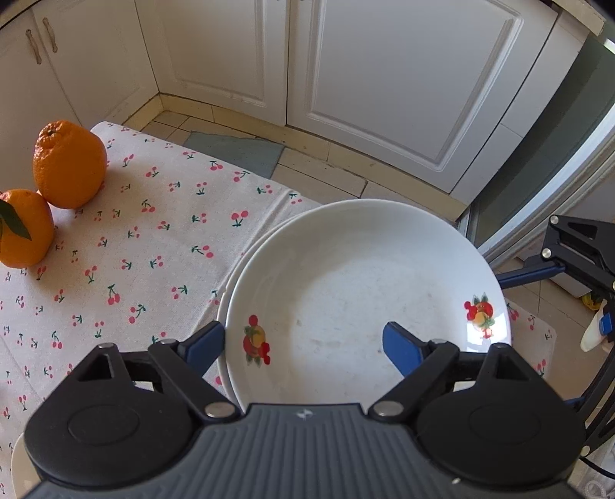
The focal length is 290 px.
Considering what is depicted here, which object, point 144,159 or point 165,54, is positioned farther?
point 165,54

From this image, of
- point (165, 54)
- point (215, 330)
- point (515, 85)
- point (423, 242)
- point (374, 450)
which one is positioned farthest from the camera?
point (165, 54)

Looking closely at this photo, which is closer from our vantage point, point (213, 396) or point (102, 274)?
point (213, 396)

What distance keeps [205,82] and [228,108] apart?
0.139 meters

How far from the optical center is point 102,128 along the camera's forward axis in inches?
10.85

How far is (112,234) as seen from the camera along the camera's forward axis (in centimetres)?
21.6

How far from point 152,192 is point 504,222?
2.596 feet

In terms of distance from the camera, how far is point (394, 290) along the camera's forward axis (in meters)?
0.185

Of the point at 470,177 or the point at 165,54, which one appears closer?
the point at 470,177

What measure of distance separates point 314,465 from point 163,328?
0.178 m

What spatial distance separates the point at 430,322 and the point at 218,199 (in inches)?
7.65

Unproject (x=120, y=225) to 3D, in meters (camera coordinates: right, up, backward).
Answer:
(-0.166, 0.030, -0.220)

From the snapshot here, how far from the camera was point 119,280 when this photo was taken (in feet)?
0.654

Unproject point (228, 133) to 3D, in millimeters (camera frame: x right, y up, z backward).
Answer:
(-296, 484, -1010)

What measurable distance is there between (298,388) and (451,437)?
11.6 cm

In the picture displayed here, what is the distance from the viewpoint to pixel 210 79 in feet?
2.731

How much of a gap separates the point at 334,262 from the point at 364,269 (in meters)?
0.021

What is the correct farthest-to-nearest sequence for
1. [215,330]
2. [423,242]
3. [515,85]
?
[515,85], [423,242], [215,330]

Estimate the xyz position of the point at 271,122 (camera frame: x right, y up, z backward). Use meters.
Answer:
(-0.112, 0.467, -0.906)

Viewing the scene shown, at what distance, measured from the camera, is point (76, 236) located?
0.212 metres

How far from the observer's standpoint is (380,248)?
19.2 cm

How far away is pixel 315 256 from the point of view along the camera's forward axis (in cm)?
18.7

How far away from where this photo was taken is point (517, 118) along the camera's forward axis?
19.15 inches
